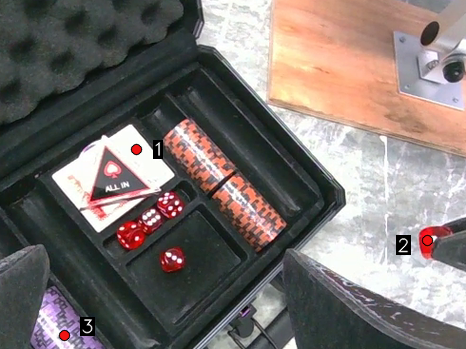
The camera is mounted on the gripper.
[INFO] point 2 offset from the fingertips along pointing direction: 6.8 cm
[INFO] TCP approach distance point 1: 20.4 cm
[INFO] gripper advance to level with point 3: 3.7 cm
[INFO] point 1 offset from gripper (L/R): 3.7 cm to the left
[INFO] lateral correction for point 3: 8.0 cm to the left
